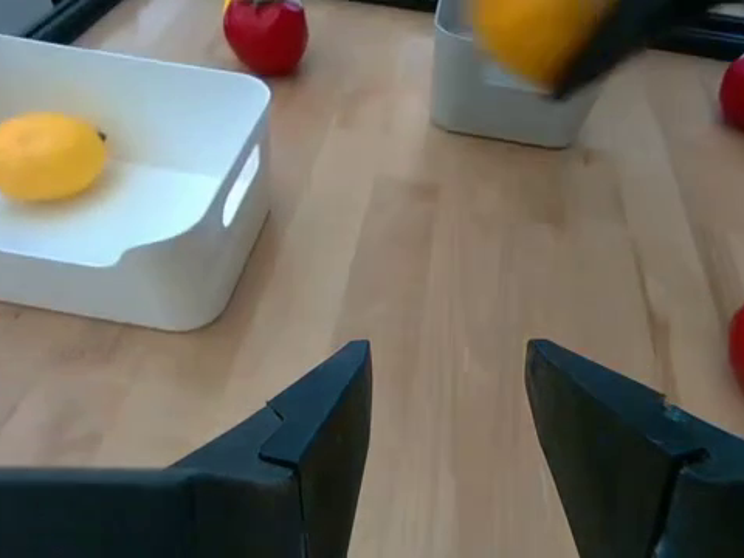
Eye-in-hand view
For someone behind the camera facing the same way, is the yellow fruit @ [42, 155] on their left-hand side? yes
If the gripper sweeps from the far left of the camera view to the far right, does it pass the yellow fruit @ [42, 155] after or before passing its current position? before
